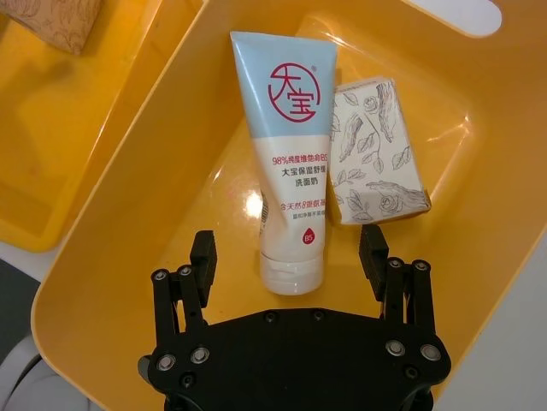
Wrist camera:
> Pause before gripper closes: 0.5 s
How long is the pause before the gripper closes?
The pause is 0.5 s.
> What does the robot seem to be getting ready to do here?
Pick an item from a bin
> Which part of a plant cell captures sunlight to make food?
The chloroplast
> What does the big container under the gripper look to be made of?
It looks to be made of smooth plastic.
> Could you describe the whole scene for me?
A black two-fingered gripper reaches over a yellow-orange bin holding a blue and white squeeze tube with Chinese writing and a pale box printed with a floral sketch pattern. Another yellow container with a brownish patterned item in it sits at the upper left.
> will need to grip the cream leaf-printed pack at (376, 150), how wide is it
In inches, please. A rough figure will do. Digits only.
2
